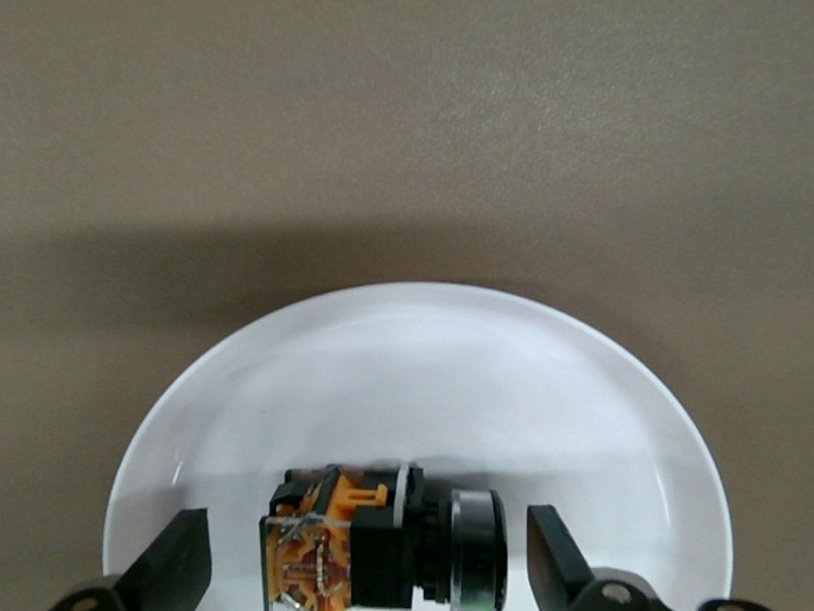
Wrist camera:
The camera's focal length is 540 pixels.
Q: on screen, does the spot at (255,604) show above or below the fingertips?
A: below
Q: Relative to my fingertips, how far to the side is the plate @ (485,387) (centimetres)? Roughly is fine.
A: right 4 centimeters
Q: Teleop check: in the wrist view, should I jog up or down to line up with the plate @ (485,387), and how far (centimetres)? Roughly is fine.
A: up 4 centimeters
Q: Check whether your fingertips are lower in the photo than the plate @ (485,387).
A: yes
